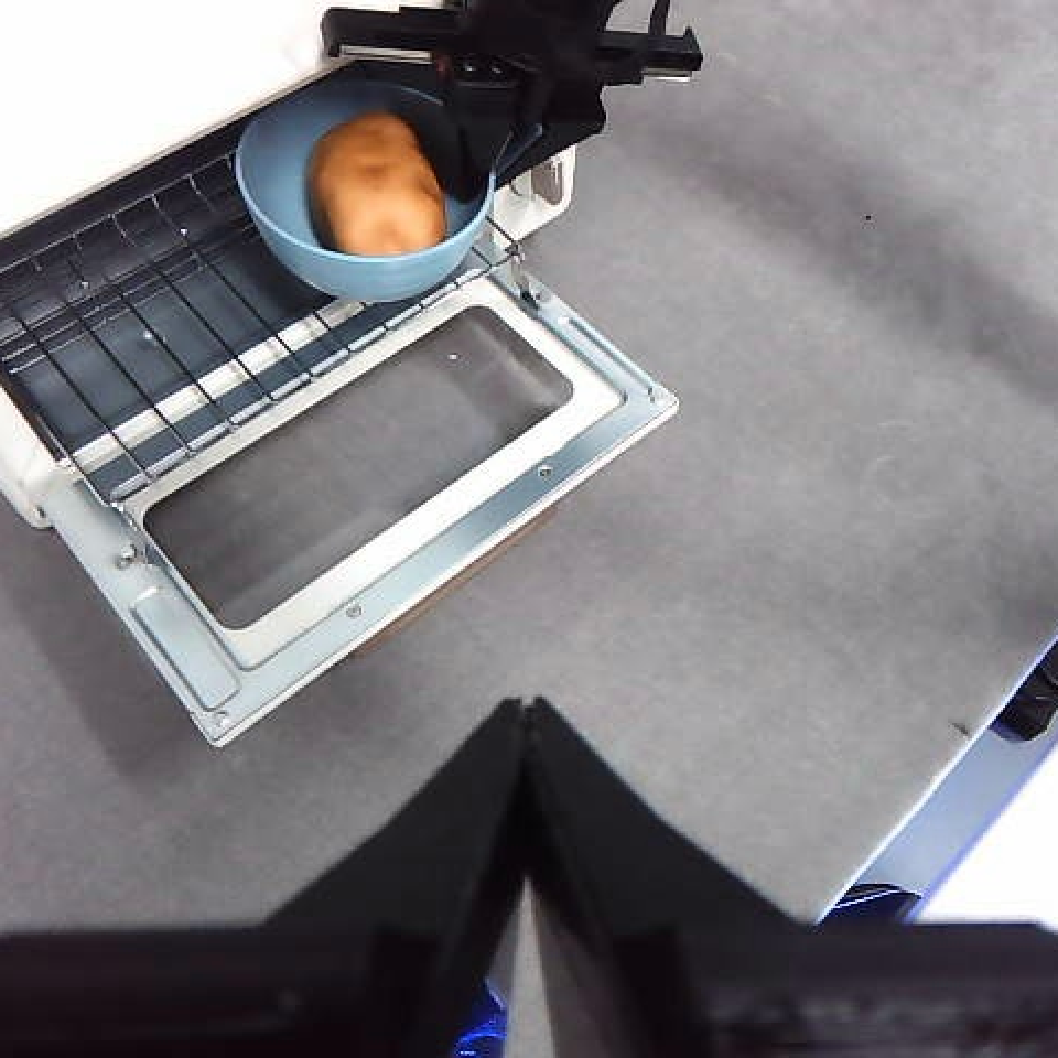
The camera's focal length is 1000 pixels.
[request] Set the gripper width for the potato: how wide is it? Use centimetres. Return JSON.
[reply] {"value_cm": 5.9}
[request] Measure how far the bowl seen at (298, 210) and the potato seen at (382, 184) are from each other. Use centimetres. Return JSON.
[reply] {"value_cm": 5.3}
[request] Checking: how far is the table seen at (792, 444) from my camera right now? Use centimetres. Return JSON.
[reply] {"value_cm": 57.9}
